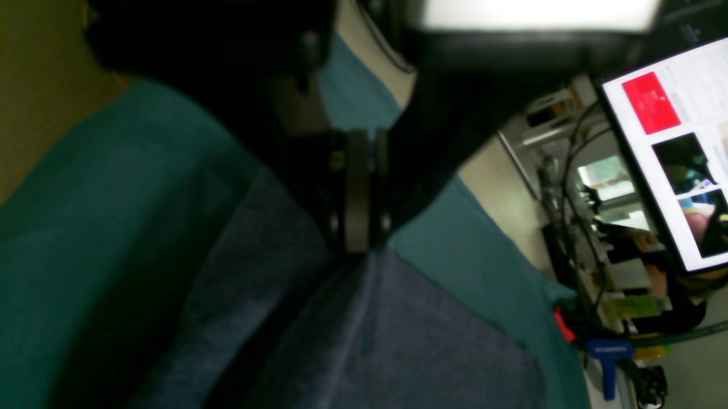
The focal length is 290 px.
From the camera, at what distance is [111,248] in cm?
11.3

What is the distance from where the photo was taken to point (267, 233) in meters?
0.152

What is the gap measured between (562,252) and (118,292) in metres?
0.736

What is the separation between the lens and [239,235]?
143mm

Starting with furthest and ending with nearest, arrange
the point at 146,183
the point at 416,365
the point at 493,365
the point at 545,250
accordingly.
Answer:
the point at 545,250
the point at 493,365
the point at 416,365
the point at 146,183

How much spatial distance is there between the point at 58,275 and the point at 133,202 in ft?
0.114

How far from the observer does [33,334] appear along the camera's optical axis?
0.089 m

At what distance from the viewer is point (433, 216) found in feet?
1.077

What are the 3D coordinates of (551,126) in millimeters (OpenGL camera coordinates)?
(484, 197, -776)

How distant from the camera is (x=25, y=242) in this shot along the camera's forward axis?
3.78 inches

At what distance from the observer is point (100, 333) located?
103 millimetres

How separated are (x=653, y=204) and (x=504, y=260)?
30.1cm

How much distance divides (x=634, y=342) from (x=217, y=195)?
67.0 cm

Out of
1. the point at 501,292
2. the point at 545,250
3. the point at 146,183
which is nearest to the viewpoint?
the point at 146,183

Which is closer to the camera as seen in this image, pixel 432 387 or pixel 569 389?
pixel 432 387

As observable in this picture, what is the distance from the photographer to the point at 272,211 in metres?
0.158

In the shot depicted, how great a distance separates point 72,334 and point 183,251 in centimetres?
4.3

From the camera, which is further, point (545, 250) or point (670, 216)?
point (545, 250)

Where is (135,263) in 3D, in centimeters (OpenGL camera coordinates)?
(-8.7, -2.3, -11.7)

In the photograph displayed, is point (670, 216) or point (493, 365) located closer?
point (493, 365)

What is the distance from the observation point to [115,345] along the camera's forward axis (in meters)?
0.104

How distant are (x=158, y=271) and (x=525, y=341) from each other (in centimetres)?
42.1

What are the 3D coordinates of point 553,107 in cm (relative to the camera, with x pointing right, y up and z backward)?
(62.6, 31.8, -100.1)
